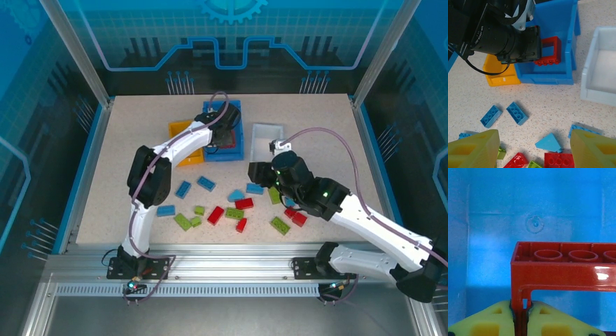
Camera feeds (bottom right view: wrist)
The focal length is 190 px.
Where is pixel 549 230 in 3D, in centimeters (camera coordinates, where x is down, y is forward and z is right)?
(-2.0, 17.7, 1.6)

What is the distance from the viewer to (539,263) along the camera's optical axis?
0.248 feet

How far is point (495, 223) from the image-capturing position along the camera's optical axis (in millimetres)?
172

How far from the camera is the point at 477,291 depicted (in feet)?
0.561

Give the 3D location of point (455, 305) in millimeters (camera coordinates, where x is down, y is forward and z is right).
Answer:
(40, 141, -58)

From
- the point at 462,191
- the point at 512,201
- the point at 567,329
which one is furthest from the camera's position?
the point at 512,201

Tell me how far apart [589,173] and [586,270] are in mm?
138

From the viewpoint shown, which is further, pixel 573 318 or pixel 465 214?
pixel 465 214

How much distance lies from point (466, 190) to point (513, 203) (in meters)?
0.044

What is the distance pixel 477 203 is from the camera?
170 millimetres

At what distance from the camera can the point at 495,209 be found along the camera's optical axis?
172 millimetres

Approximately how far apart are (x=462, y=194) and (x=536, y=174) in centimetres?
7.2

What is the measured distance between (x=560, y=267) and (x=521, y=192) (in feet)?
0.391

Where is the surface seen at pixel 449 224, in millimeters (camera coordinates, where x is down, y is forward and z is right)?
(-19, 125, -56)

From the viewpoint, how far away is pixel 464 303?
0.166 m

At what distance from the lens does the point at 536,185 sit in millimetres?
176

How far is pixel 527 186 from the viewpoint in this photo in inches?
6.90

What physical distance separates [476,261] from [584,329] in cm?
12.6

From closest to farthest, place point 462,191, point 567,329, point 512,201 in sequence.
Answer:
1. point 567,329
2. point 462,191
3. point 512,201

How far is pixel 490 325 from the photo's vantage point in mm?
69

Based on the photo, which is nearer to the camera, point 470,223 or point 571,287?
point 571,287

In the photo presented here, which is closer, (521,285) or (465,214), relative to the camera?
(521,285)

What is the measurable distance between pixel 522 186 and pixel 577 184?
0.052m
